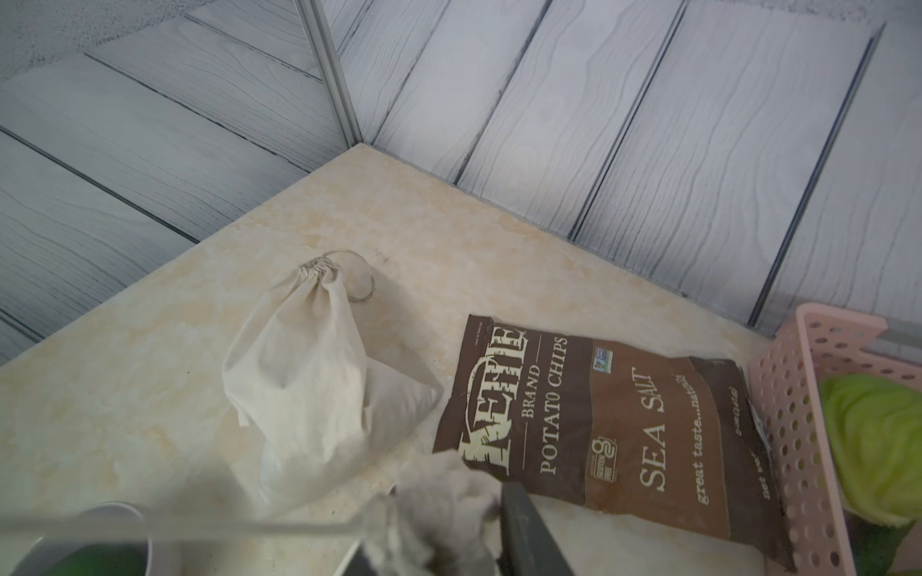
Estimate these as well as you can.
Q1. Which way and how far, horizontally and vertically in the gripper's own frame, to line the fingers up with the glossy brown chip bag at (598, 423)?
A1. Go 4.7 in right and 4.7 in down.

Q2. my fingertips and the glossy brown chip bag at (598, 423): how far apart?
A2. Distance is 8.8 in.

